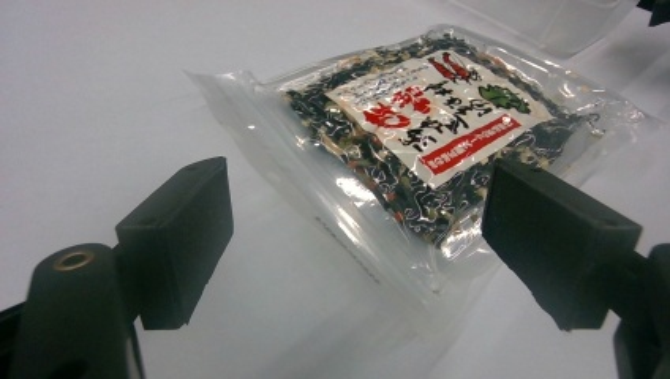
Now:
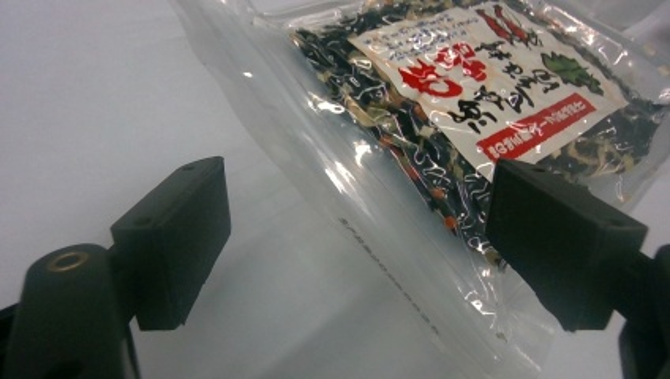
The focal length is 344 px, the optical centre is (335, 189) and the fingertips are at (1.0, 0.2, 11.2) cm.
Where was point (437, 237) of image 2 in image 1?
[392, 228]
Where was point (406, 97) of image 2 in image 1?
[367, 131]
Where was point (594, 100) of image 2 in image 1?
[521, 118]
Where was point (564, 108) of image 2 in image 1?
[494, 126]
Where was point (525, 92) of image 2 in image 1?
[461, 118]
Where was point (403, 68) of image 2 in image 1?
[367, 110]
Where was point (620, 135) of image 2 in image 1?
[538, 142]
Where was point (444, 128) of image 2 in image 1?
[395, 151]
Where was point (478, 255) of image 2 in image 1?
[418, 236]
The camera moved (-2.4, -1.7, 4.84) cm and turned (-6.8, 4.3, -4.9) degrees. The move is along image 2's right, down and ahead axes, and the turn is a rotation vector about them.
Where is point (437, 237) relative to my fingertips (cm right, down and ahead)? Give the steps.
Same point in image 1: (392, 228)
Lens distortion: small
Corrected for the turn = (392, 228) rotated by (6.8, -4.3, 4.9) degrees = (364, 190)
Shift in x = 364 - 437 = -73 px
Pixels from centre = 364 - 335 = 29 px
Depth = (focal length * move right - pixels from centre * move ahead) / shift = (344 * (-2.4) - 29 * 4.84) / (-73) = (-825.6 - 140.36) / (-73) = -965.96 / (-73) = 13.2 cm
Right of the camera = (x - centre x) * depth / focal length = (437 - 335) * 13.2 / 344 = 3.9 cm
Down from the camera = (y - centre y) * depth / focal length = (237 - 189) * 13.2 / 344 = 1.8 cm
Offset = (right, down, depth) - fingertips = (3.9, 1.8, 13.2) - (1.0, 0.2, 11.2) = (2.9, 1.6, 2.0) cm
Between the fingers? no
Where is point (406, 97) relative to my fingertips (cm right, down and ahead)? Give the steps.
Same point in image 1: (367, 131)
Lens distortion: small
Corrected for the turn = (367, 131) rotated by (6.8, -4.3, 4.9) degrees = (348, 90)
Shift in x = 348 - 406 = -58 px
Pixels from centre = 348 - 335 = 13 px
Depth = (focal length * move right - pixels from centre * move ahead) / shift = (344 * (-2.4) - 13 * 4.84) / (-58) = (-825.6 - 62.92) / (-58) = -888.52 / (-58) = 15.3 cm
Right of the camera = (x - centre x) * depth / focal length = (406 - 335) * 15.3 / 344 = 3.2 cm
Down from the camera = (y - centre y) * depth / focal length = (97 - 189) * 15.3 / 344 = -4.1 cm
Offset = (right, down, depth) - fingertips = (3.2, -4.1, 15.3) - (1.0, 0.2, 11.2) = (2.2, -4.3, 4.1) cm
Between the fingers? no
